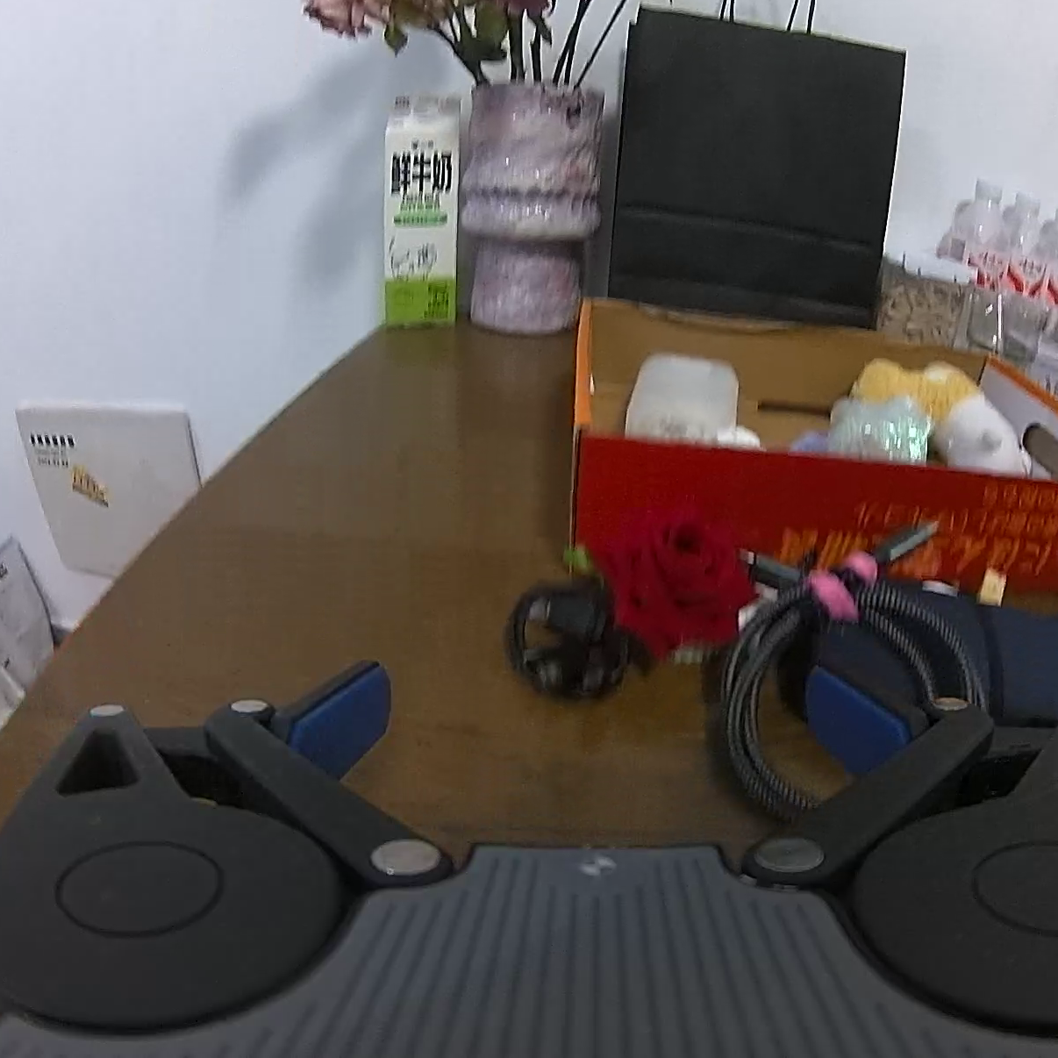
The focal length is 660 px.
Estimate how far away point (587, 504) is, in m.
0.267
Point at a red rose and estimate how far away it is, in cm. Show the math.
Position in the image: (675, 576)
Opposite edges: (652, 514), (698, 642)
Size in pixels = sqrt((698 - 652)^2 + (642 - 514)^2) = 136 px
Physical size ≈ 4.9 cm
Depth = focal length * physical size / size in pixels = 660 * 4.9 / 136 = 23.8 cm
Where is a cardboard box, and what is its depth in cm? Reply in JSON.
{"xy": [1046, 529], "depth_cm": 27.3}
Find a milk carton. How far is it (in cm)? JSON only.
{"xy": [422, 133], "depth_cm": 53.6}
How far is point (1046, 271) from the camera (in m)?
0.608
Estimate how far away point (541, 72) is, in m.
0.487
